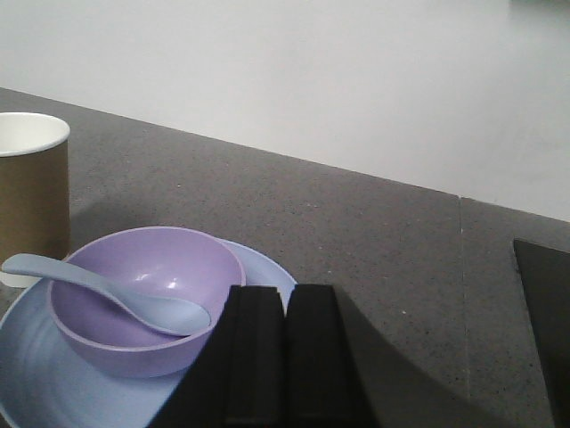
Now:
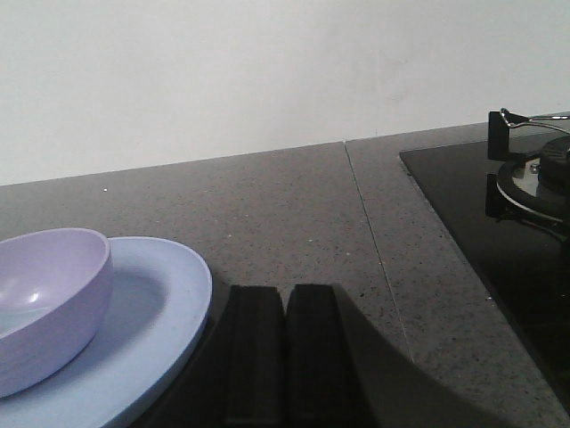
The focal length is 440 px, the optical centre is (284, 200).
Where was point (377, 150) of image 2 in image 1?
[491, 223]
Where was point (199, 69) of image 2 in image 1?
[347, 82]
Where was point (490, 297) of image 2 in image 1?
out of view
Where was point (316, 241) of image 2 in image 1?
[409, 315]
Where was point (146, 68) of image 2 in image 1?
[300, 65]
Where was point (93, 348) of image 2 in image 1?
hidden
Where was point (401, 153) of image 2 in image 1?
[515, 241]
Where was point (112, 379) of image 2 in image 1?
hidden
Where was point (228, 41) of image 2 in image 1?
[386, 66]
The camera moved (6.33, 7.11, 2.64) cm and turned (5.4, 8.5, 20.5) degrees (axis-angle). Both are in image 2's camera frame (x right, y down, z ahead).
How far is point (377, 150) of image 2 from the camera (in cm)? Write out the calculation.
Match in image 1: (491, 223)
Lens distortion: small
Without the rotation = (491, 223) rotated by (-5.4, -8.5, -20.5) degrees = (420, 203)
Shift in y = 203 - 150 = 53 px
Pixels from centre = 203 - 200 = 3 px
Depth = (focal length * move down - pixels from centre * move ahead) / shift = (440 * 7.11 - 3 * 2.64) / 53 = (3128.4 - 7.92) / 53 = 3120.48 / 53 = 58.9 cm
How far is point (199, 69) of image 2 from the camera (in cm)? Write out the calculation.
Match in image 1: (347, 82)
Lens distortion: small
Without the rotation = (347, 82) rotated by (-5.4, -8.5, -20.5) degrees = (245, 122)
Shift in y = 122 - 69 = 53 px
Pixels from centre = 122 - 200 = -78 px
Depth = (focal length * move down - pixels from centre * move ahead) / shift = (440 * 7.11 - (-78) * 2.64) / 53 = (3128.4 - (-205.92)) / 53 = 3334.32 / 53 = 62.9 cm
